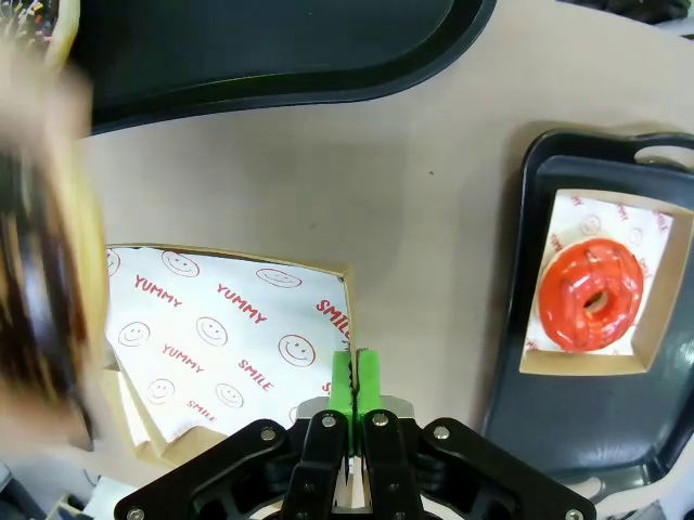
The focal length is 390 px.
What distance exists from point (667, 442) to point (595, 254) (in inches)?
12.93

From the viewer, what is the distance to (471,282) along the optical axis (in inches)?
11.85

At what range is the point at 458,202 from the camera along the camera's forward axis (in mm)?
279

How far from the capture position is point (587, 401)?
12.77 inches

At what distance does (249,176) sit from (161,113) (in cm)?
9.0

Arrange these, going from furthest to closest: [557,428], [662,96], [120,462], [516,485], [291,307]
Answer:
[120,462] > [557,428] > [662,96] > [291,307] > [516,485]

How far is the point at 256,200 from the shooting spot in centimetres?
29.7

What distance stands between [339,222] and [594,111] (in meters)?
0.217

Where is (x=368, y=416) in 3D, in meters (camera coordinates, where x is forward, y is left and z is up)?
(0.108, -0.006, -0.042)

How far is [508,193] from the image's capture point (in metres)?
0.271

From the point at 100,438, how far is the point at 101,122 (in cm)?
43.5

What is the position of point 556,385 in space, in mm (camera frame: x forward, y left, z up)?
(320, -194, -108)

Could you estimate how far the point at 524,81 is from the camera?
240 mm

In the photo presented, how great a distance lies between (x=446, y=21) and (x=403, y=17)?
30 mm

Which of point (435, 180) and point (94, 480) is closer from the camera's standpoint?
point (435, 180)

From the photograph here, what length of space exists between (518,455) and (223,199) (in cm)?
38.2

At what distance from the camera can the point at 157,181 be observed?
11.81 inches

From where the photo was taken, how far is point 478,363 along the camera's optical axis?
327mm

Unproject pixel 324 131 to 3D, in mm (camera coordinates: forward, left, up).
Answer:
(272, 17, 99)

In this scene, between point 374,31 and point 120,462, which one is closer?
point 374,31

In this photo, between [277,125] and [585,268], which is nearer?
[585,268]

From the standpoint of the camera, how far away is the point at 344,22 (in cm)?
23.8

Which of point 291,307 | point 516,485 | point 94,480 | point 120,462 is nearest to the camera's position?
point 516,485
